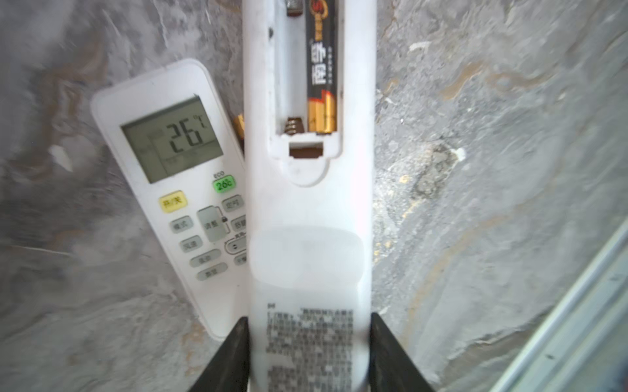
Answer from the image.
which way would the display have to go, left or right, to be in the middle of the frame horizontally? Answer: right
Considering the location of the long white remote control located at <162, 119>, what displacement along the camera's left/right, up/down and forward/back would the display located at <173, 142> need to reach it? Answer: left: 0.4 cm, up: 0.9 cm, back: 0.3 cm
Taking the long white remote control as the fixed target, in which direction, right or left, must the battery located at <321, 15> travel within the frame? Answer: left
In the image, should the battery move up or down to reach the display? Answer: down
